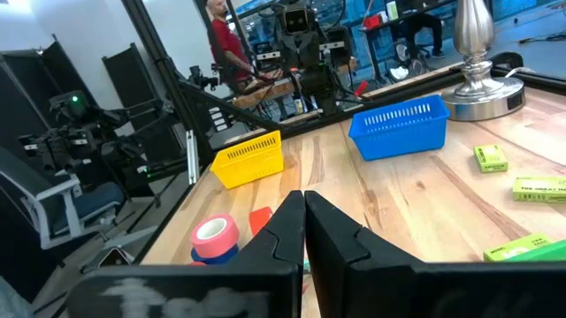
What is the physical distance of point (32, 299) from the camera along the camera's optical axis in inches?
82.89

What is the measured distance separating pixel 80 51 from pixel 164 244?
428.4 cm

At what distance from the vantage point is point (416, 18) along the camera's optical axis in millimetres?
4159

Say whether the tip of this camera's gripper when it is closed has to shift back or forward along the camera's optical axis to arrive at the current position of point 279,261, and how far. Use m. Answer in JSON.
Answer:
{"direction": "back", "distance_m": 0.051}

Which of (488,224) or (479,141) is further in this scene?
(479,141)

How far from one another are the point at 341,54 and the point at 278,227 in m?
0.55

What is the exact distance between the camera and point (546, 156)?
351 millimetres

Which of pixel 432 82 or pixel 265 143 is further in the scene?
pixel 432 82

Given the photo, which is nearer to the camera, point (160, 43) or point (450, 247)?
point (450, 247)

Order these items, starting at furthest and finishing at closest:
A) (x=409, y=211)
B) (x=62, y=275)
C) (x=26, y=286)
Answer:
(x=62, y=275), (x=26, y=286), (x=409, y=211)

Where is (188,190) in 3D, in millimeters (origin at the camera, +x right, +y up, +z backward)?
(-223, -80, -686)

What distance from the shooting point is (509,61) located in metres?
0.63

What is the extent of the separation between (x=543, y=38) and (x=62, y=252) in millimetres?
5704

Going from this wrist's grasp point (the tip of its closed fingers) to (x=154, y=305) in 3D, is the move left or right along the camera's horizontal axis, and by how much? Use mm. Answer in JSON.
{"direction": "left", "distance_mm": 26}

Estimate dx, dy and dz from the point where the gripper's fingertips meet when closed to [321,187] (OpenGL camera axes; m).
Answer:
(0.054, -0.032, -0.366)

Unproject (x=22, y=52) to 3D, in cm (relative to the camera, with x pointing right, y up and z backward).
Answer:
(-239.1, 96.1, -262.3)

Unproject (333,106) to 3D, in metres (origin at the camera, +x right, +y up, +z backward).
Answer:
(0.133, 0.130, -0.742)

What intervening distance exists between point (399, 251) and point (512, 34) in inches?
200.15

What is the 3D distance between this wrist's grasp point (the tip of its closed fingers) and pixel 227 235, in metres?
0.28

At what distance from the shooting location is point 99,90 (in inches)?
152.76

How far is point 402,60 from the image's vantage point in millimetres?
3655

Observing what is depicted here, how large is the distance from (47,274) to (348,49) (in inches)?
115.22

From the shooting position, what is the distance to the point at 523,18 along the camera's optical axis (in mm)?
3987

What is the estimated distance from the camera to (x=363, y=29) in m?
4.35

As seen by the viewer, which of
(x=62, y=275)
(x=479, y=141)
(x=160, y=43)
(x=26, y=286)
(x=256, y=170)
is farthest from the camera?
(x=62, y=275)

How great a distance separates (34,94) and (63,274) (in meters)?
1.62

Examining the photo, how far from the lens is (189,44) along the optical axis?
3.56m
